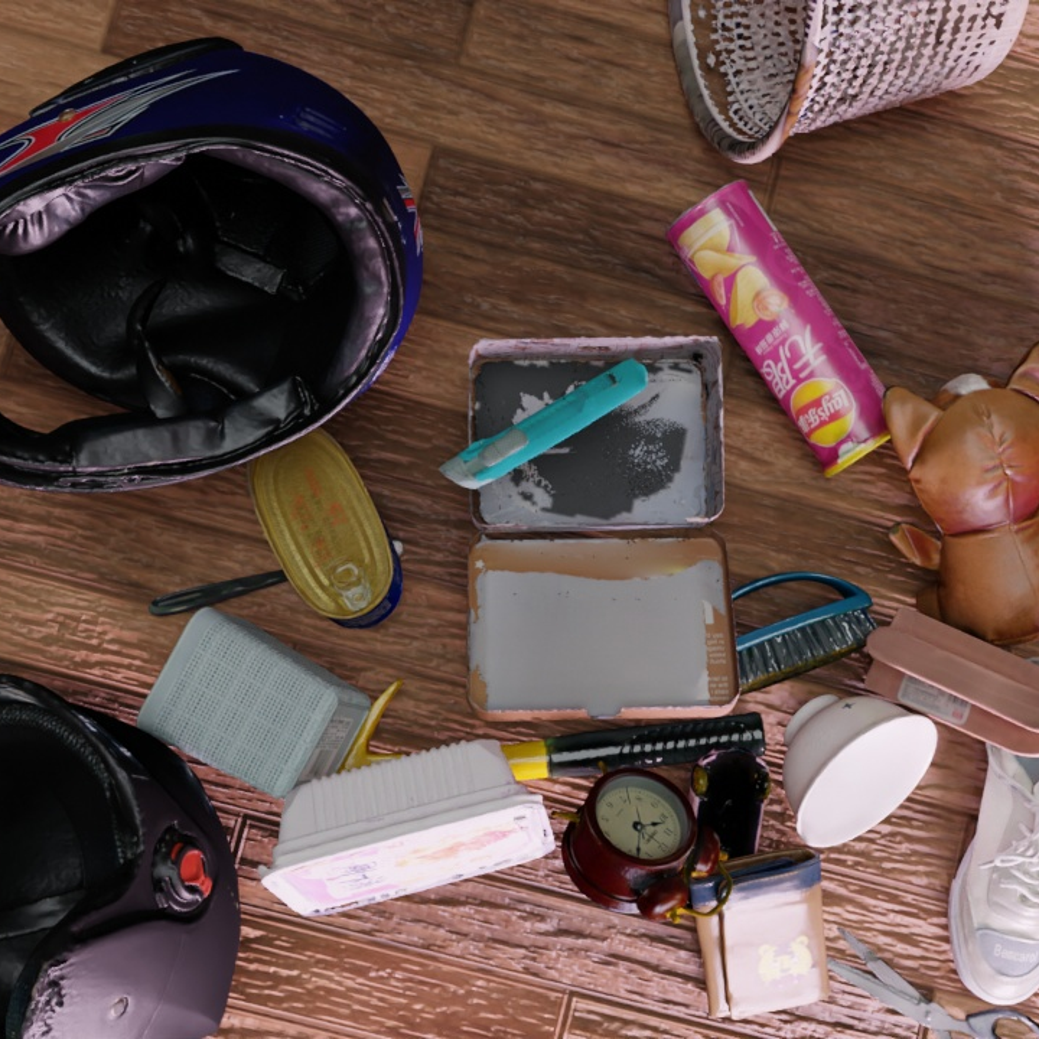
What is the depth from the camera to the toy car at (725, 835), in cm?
91.4
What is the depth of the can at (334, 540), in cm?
90.2
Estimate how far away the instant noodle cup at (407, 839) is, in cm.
83.8
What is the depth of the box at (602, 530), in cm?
90.0
